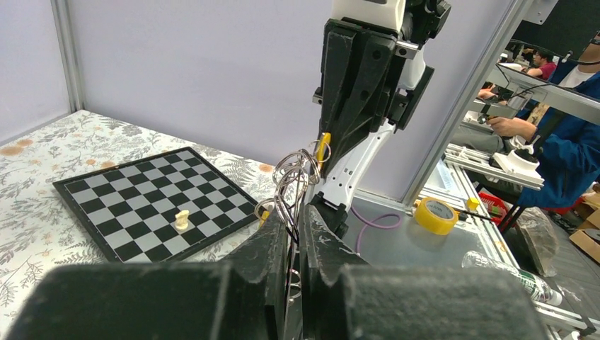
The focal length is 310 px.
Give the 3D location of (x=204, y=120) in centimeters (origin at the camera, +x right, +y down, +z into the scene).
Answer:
(-28.1, -15.3, 88.5)

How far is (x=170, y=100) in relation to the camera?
870 mm

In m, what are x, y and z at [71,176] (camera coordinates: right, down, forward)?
(-0.514, 0.006, 0.673)

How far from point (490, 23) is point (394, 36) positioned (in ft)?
1.859

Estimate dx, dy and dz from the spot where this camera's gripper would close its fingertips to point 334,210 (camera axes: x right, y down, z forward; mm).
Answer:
(63, 50, 411)

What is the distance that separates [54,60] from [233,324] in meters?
1.060

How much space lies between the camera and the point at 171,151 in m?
0.808

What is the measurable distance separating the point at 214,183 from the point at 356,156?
361mm

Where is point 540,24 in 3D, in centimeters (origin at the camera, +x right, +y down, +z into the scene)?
(56.9, -35.4, 71.7)

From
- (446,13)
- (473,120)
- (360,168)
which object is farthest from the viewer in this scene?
(473,120)

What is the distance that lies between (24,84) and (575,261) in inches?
131.53

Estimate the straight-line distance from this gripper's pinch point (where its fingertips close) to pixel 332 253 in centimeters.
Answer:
6.5

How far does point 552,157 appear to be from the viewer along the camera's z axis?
120.5 centimetres

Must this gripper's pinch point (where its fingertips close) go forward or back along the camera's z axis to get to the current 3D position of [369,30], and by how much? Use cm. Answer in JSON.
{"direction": "forward", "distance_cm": 9.4}

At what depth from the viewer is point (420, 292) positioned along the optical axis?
0.032 meters

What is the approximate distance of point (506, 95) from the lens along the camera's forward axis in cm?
88.8

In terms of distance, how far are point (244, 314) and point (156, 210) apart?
0.656 meters

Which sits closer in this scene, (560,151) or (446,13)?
(446,13)

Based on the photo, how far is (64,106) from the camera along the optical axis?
0.876 m

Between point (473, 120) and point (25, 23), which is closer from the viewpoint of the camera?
point (25, 23)

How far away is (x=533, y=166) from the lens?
1217 mm

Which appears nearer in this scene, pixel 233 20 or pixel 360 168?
pixel 360 168

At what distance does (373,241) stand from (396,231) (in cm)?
8.9

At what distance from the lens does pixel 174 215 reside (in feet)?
2.045

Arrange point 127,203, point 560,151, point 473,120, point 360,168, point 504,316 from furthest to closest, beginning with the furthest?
point 473,120 → point 560,151 → point 127,203 → point 360,168 → point 504,316

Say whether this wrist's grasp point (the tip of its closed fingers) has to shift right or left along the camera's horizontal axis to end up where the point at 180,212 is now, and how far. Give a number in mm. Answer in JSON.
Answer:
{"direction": "left", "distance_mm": 231}

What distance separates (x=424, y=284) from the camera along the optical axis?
0.105 feet
